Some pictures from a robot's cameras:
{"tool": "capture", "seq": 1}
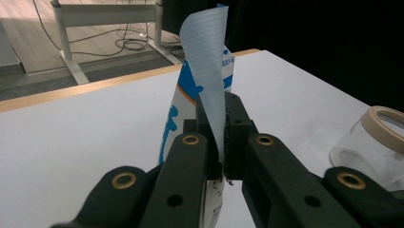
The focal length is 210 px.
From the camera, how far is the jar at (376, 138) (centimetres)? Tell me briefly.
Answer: 25 cm.
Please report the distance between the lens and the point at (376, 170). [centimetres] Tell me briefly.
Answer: Somewhere near 26 cm.
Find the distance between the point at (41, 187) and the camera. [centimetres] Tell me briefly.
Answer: The depth is 21 cm.
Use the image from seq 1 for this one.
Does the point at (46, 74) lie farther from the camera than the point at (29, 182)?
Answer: Yep.
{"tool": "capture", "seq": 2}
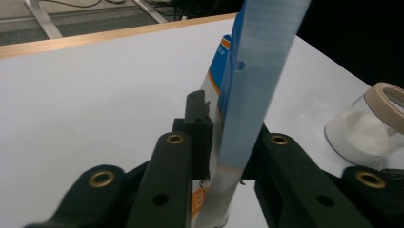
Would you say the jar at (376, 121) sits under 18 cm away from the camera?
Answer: Nope.
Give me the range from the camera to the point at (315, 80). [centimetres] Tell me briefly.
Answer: That's 42 cm.
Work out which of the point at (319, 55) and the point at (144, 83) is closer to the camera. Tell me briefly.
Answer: It looks like the point at (144, 83) is nearer.
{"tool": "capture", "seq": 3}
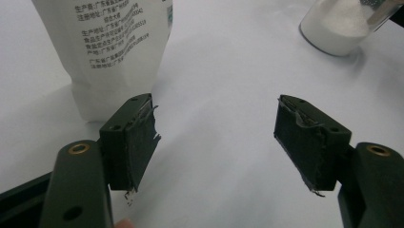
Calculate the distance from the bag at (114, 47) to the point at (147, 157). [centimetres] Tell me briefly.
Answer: It's about 5 cm.
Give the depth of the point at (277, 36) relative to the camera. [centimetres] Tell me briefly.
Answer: Depth: 26 cm.
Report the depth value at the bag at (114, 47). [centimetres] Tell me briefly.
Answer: It's 9 cm away.
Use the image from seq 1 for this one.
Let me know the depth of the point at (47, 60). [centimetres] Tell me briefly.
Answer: The point at (47, 60) sits about 146 cm away.
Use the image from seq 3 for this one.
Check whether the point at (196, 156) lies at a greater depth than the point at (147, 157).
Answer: Yep.
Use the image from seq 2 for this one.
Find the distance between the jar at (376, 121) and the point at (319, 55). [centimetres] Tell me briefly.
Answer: Just about 31 cm.
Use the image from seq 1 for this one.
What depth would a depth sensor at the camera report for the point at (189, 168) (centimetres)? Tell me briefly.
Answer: The camera is 6 cm from the point at (189, 168).
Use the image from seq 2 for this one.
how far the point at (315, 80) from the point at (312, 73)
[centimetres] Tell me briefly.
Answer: About 2 cm apart.
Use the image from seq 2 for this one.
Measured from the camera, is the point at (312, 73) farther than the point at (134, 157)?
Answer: Yep.
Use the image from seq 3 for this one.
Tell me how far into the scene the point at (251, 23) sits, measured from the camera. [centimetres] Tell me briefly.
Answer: Its depth is about 26 cm.
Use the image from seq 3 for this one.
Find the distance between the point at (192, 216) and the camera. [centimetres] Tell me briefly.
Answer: Its depth is about 12 cm.
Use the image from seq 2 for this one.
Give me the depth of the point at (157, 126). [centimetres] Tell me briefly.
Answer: Approximately 24 cm.
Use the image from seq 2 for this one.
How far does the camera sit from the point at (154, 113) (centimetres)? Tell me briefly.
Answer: Its depth is about 25 cm.
